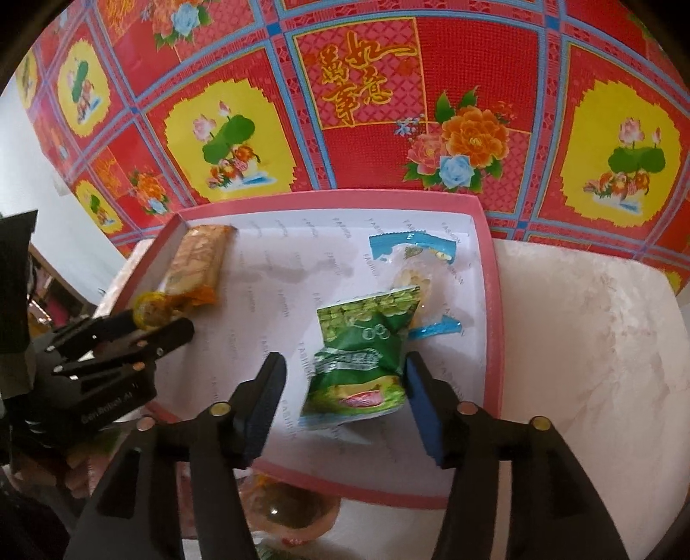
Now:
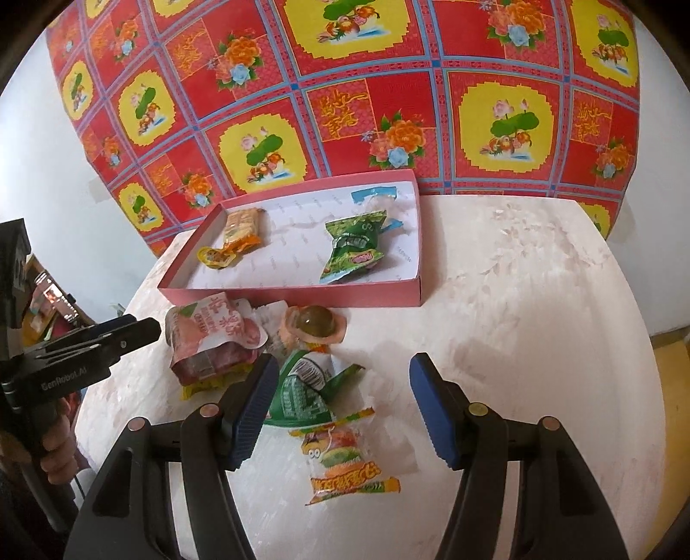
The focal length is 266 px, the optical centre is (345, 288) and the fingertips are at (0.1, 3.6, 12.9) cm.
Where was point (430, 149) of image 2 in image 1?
[512, 167]
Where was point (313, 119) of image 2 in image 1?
[307, 87]
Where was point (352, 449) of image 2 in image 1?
out of view
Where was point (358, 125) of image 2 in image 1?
[391, 105]
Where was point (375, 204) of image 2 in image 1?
[410, 267]
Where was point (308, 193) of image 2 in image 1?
[298, 212]
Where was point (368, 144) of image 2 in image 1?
[407, 142]
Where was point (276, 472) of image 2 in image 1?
out of view
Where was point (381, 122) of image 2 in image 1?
[437, 104]
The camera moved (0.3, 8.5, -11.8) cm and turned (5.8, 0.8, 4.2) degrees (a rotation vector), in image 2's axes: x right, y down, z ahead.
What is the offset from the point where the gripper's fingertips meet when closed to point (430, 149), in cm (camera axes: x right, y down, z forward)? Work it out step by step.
In image 1: (512, 167)
Lens distortion: too large to triangulate
Depth by eye ≈ 25.6 cm
Right of the camera ≈ 9.5 cm
Down from the camera ≈ -15.5 cm
Offset = (right, down, depth) − fingertips = (9.5, -15.5, 25.6) − (0.1, 3.6, 12.9) = (9.4, -19.1, 12.7) cm
If I closed now, would that point be between the fingertips? no
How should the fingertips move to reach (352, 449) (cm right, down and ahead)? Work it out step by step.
In image 1: out of view, so can't triangulate
Depth by eye ≈ 12.3 cm
Right of the camera ≈ 0.4 cm
Down from the camera ≈ 8.6 cm
Offset = (right, down, depth) − fingertips = (0.4, 8.6, 12.3) − (0.1, 3.6, 12.9) = (0.3, 5.0, -0.6) cm
If I closed now, would that point be between the fingertips? no
